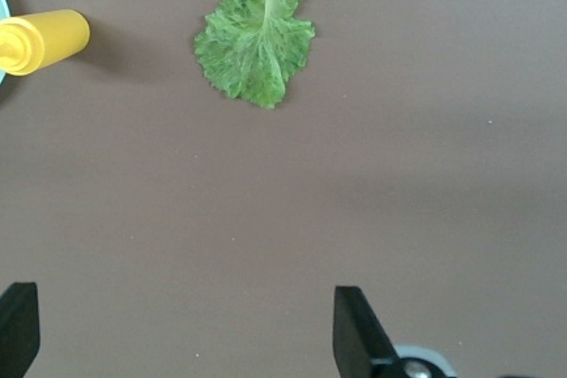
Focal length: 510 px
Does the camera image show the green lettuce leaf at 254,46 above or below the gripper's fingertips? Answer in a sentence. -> In the camera image, the green lettuce leaf at 254,46 is above the gripper's fingertips.
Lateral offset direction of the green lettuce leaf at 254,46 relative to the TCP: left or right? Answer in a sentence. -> The side of the gripper that the green lettuce leaf at 254,46 is on is the right.
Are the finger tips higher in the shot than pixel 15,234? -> No.
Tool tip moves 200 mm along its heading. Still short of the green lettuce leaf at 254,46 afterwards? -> Yes
